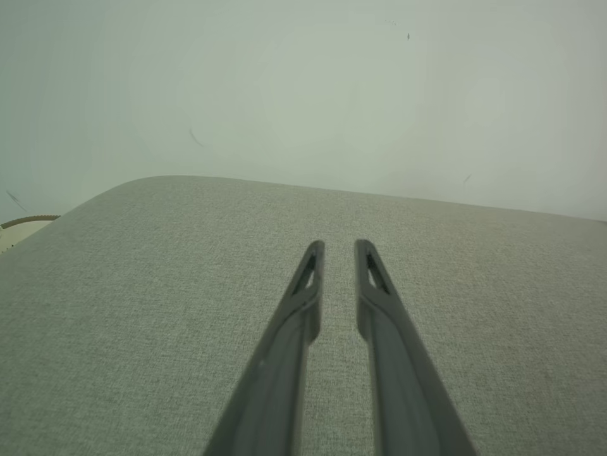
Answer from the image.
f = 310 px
Operator: Can you tell how far the spot at (145, 113) is from the camera? Use mm.
Robot: 579
Operator: which is nearer, the spot at (425, 215) or the spot at (265, 109)
Robot: spot at (425, 215)
Operator: Range to the spot at (34, 221)? Use mm.
Robot: 675
Operator: Estimate the distance from the camera to the spot at (23, 187). Use mm.
Robot: 669
Operator: I need the actual distance from the spot at (34, 221) to the spot at (265, 109), not the on-screen one. Use mm.
Robot: 548
